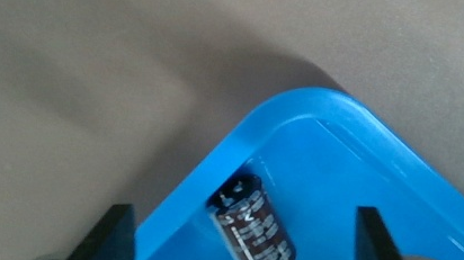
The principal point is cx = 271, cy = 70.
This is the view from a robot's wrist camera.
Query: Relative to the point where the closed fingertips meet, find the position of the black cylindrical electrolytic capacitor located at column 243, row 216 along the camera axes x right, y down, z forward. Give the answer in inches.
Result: (-0.1, 0.2, 1.4)
